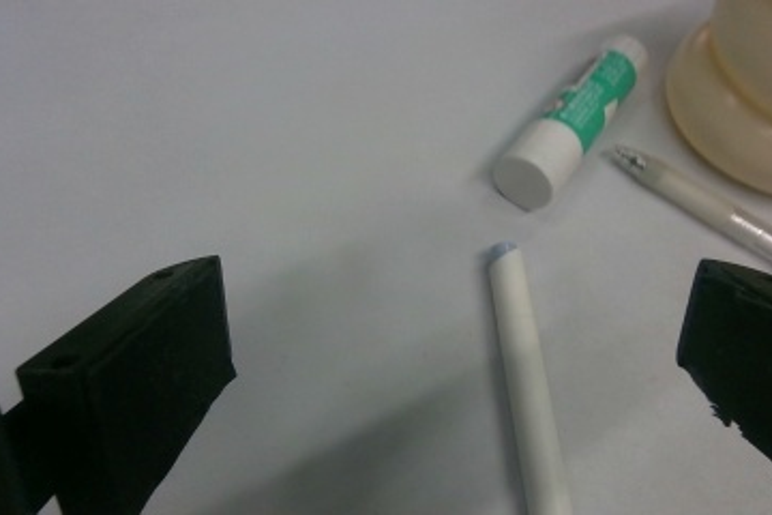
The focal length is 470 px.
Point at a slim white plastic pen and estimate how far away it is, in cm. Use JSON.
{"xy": [526, 376], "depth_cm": 15.6}
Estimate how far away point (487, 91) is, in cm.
21.8
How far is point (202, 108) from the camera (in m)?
0.198
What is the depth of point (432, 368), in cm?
15.6
